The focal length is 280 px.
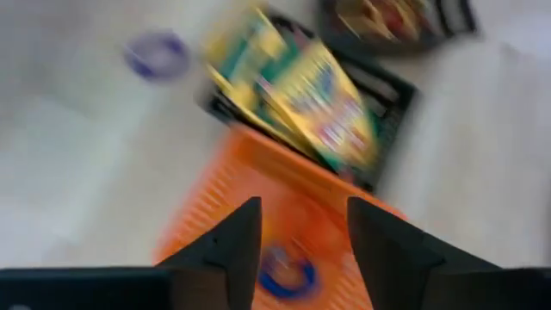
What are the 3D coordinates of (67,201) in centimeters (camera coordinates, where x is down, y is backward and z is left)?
(3.7, -23.4, 17.8)

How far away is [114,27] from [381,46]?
0.276 meters

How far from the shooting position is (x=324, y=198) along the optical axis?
9.29 inches

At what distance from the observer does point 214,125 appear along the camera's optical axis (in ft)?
0.874

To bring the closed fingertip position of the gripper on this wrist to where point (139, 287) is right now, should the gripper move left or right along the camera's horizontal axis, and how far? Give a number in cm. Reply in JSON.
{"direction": "left", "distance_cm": 2.8}

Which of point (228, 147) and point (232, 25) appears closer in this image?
point (228, 147)

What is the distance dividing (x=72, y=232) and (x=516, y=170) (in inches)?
16.93

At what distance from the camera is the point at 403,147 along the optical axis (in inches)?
11.14

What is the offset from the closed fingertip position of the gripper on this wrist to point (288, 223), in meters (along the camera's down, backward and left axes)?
(0.039, -0.136, 0.000)

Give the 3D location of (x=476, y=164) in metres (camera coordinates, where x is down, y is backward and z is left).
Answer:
(0.008, -0.288, -0.207)

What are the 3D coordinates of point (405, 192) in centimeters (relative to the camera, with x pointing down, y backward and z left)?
(3.4, -27.1, -12.5)

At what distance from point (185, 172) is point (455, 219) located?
26.1cm

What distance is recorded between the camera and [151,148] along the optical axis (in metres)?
0.253

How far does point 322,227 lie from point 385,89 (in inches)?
5.40

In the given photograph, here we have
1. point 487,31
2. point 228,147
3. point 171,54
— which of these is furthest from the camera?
point 487,31

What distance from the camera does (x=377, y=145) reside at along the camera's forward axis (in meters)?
0.248

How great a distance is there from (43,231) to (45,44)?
0.585 ft

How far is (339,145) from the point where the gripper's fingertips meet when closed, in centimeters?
12.6

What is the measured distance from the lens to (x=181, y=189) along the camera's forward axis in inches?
9.75

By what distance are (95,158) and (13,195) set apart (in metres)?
0.069

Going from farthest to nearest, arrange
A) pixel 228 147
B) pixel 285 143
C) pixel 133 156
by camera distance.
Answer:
pixel 133 156 > pixel 285 143 > pixel 228 147

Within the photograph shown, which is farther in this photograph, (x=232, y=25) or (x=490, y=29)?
(x=490, y=29)

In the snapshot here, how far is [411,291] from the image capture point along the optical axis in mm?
64

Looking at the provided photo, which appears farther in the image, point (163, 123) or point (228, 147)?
point (163, 123)

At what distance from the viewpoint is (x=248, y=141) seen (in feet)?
0.710

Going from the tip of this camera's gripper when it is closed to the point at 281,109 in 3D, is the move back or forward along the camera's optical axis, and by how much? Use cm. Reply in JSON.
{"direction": "forward", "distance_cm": 9.9}

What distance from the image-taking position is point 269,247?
0.237 meters
